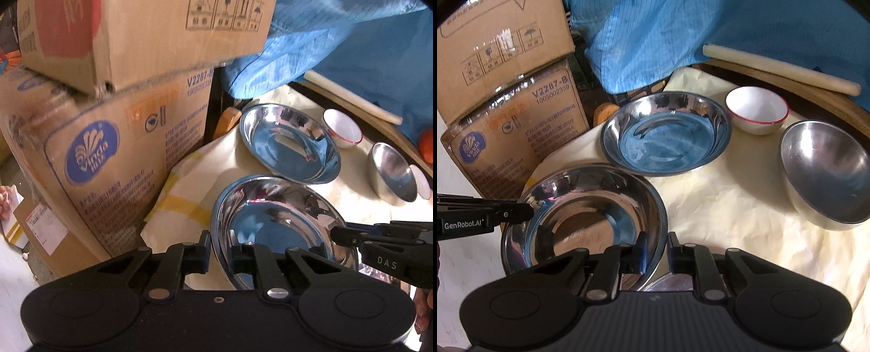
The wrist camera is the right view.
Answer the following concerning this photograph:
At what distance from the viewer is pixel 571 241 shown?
0.17 meters

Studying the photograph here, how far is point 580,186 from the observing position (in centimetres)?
19.5

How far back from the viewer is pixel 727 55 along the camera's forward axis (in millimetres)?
226

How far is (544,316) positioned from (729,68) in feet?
1.07

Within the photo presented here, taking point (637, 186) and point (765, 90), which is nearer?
point (637, 186)

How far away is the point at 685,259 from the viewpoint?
3.78 inches

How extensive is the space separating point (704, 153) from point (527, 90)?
9.21 inches

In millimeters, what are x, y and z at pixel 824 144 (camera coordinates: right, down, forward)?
(180, -47, 155)

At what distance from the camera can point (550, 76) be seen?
0.21 meters

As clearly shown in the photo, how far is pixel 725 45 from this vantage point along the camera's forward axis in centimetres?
23.6

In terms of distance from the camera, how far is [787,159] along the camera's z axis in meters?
0.16

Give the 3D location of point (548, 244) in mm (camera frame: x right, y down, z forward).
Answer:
(-102, 54, 168)

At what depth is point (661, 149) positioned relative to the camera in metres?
0.25

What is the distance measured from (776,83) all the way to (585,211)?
280 mm

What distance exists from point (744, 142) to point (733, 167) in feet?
0.14

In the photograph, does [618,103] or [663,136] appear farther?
[618,103]

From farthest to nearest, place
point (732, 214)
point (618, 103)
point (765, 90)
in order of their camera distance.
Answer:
1. point (618, 103)
2. point (765, 90)
3. point (732, 214)

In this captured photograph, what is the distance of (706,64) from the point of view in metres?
0.28

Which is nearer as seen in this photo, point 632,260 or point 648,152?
point 632,260

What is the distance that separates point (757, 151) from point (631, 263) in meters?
0.20

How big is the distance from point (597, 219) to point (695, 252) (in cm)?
12.1

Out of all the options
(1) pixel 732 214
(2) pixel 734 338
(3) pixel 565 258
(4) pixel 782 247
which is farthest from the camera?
(1) pixel 732 214

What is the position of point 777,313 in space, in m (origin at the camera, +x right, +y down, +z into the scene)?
(0.034, 0.036, 0.041)
